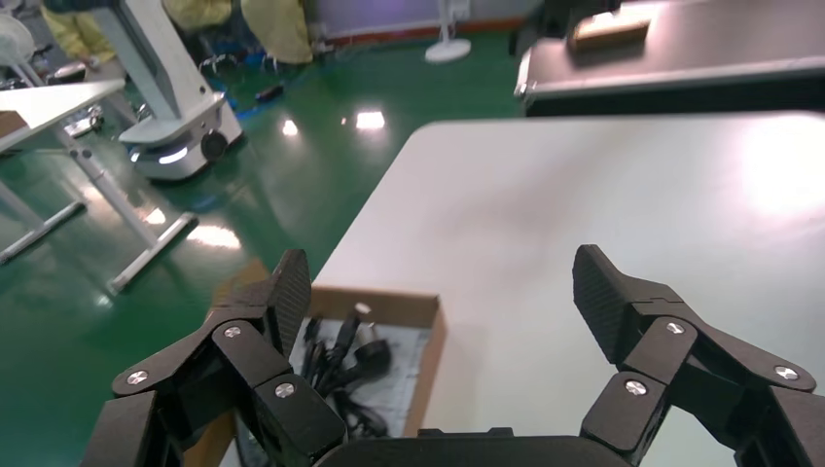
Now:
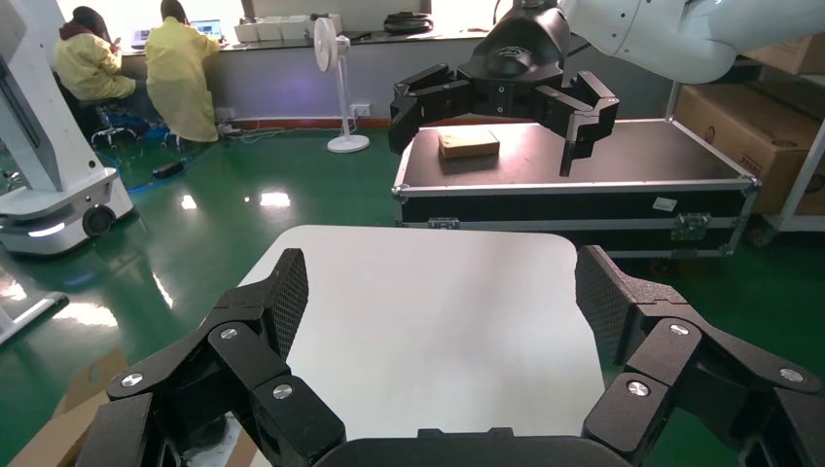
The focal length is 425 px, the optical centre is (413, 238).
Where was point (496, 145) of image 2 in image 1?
[643, 29]
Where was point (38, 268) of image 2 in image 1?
[171, 191]
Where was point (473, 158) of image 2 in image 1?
[614, 46]
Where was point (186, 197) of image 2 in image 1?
[287, 122]
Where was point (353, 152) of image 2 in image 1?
[453, 61]
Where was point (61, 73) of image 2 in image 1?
[167, 3]
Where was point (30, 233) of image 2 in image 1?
[160, 160]
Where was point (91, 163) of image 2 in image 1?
[202, 89]
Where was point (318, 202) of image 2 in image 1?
[419, 118]
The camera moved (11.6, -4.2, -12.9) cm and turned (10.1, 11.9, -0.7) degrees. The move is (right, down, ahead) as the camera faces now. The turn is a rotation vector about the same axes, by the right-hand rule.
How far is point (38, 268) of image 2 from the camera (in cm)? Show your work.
In image 1: (171, 191)
Lens distortion: small
Without the rotation = (171, 191) rotated by (-10.1, -11.9, 0.7) degrees = (38, 261)
Disparity in y = 261 - 268 = -7 px, too small to triangulate
Estimated depth ≈ 221.0 cm
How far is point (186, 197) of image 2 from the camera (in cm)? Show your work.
In image 1: (287, 122)
Lens distortion: small
Without the rotation = (287, 122) rotated by (-10.1, -11.9, 0.7) degrees = (190, 191)
Disparity in y = 191 - 197 = -6 px, too small to triangulate
Estimated depth ≈ 282.4 cm
